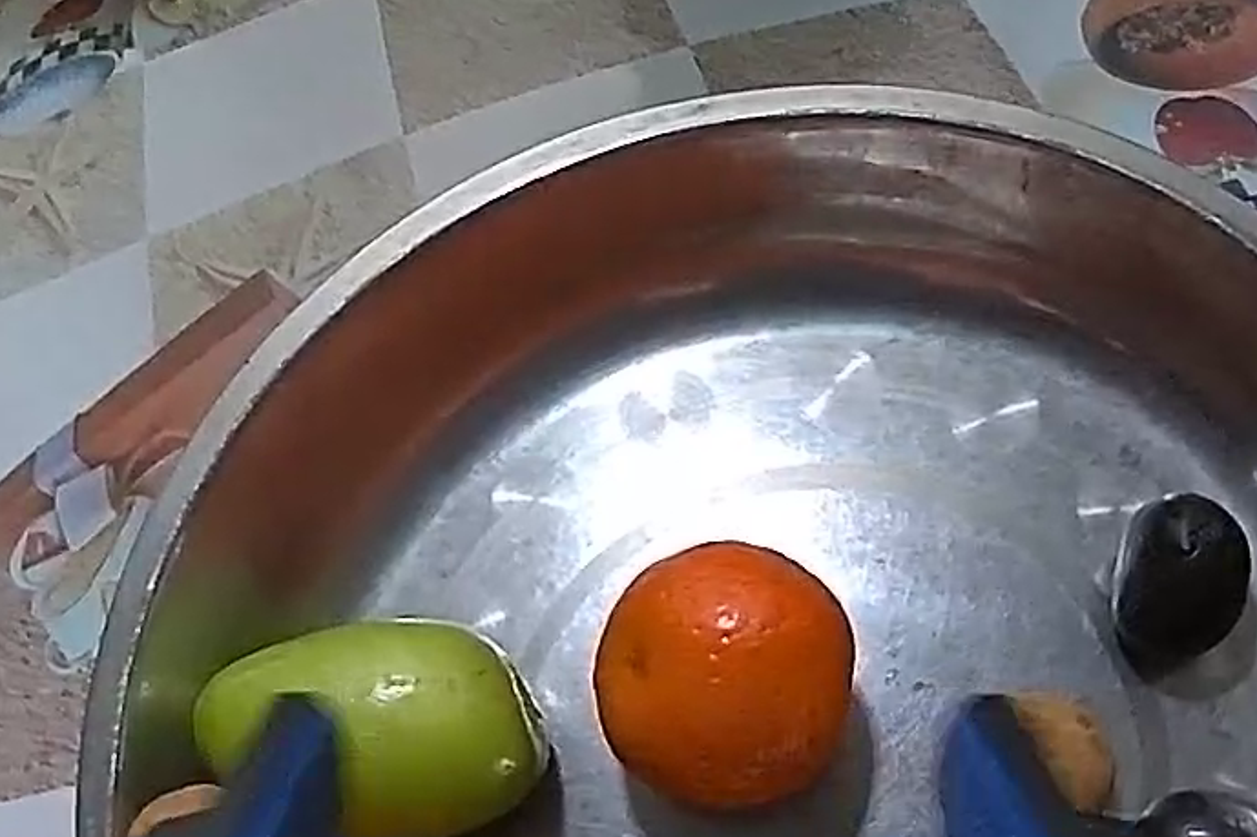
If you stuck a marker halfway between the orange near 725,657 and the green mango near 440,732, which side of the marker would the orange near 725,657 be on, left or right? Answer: right
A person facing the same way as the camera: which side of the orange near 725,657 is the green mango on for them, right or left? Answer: left
